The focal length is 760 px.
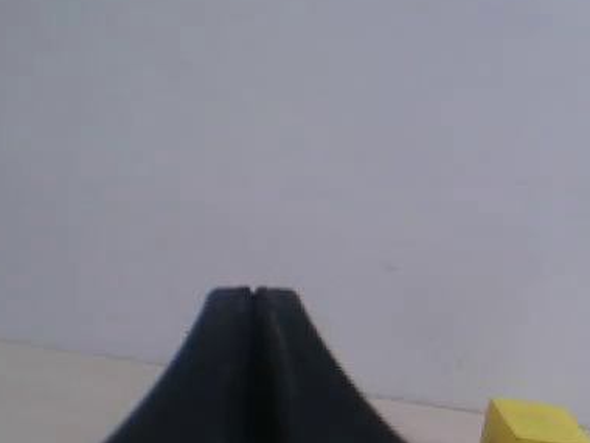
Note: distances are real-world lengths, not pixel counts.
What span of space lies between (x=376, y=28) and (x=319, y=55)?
53mm

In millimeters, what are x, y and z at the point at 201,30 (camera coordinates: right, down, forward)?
(-79, -161, 630)

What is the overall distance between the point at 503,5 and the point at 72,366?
48.4 cm

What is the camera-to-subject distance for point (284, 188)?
674mm

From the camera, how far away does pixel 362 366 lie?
727 millimetres

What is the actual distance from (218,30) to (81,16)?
0.116 metres

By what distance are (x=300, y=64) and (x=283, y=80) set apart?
20mm

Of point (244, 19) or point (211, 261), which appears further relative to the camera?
point (211, 261)

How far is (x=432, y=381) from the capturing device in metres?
0.736

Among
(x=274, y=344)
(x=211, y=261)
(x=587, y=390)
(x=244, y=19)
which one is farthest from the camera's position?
(x=587, y=390)

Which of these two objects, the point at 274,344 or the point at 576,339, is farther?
the point at 576,339

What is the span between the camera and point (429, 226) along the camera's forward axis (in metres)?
0.692

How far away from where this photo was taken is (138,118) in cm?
64.9

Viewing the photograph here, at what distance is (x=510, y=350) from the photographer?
732mm

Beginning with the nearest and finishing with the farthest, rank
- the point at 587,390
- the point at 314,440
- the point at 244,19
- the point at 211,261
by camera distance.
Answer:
the point at 314,440, the point at 244,19, the point at 211,261, the point at 587,390

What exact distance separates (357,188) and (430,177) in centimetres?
6.5

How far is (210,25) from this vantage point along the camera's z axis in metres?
0.630

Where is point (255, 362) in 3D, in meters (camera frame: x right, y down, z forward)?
(-0.005, 0.018, 0.099)

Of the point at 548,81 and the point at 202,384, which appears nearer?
the point at 202,384

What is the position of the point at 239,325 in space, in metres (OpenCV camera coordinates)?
(-0.007, 0.014, 0.103)

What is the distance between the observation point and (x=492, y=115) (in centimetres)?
66.7

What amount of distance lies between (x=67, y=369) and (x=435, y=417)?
329 millimetres

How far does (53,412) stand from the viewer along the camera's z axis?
606 millimetres
